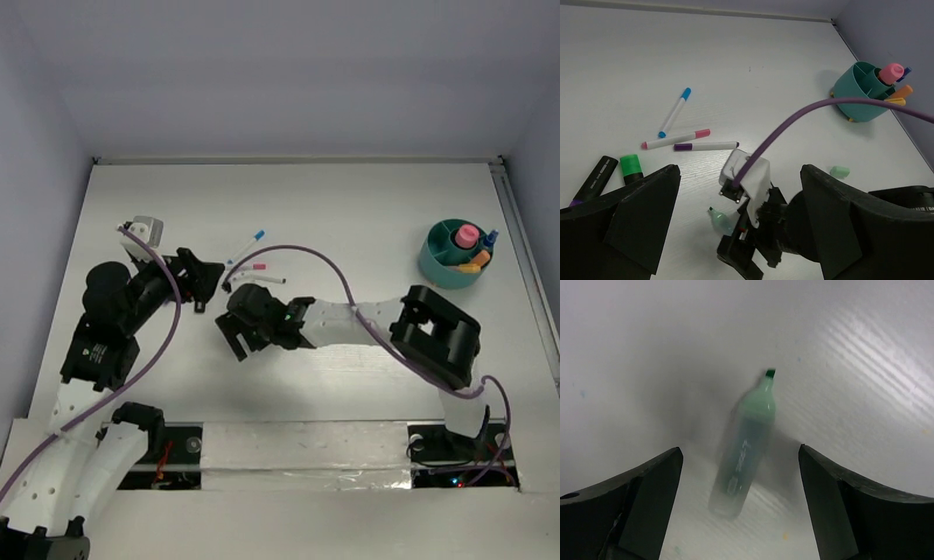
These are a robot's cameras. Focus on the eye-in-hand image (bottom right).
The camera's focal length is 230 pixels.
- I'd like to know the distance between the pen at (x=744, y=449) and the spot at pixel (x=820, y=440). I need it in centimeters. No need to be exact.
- Around 5 cm.
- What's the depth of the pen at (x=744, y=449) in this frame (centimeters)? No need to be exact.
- Around 16 cm.
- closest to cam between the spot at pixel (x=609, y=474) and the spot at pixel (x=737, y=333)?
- The spot at pixel (x=737, y=333).
